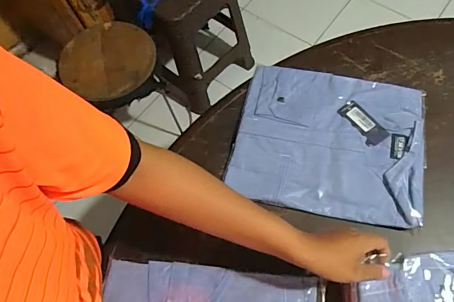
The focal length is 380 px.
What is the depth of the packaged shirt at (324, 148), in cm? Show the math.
Opposite edges: (236, 130), (425, 164)
Real size ~ 34.1 cm
Apparent size = sqrt((425 - 236)**2 + (164 - 130)**2) = 192 px
Distance from the camera = focal length * real size / apparent size = 380 * 34.1 / 192 = 67.5 cm
